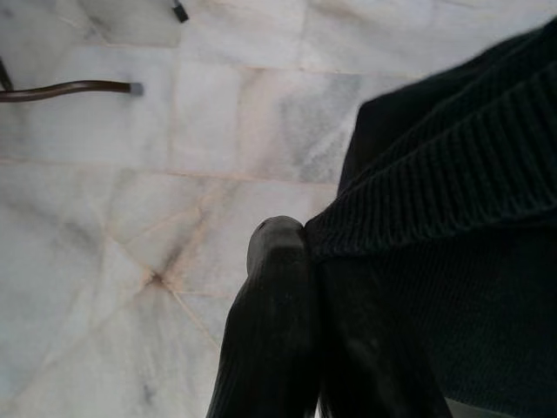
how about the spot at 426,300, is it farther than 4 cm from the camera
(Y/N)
Y.

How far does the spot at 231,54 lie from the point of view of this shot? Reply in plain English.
I'd estimate 76.3 cm.

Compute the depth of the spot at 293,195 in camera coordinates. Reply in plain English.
I'd say 70.8 cm.

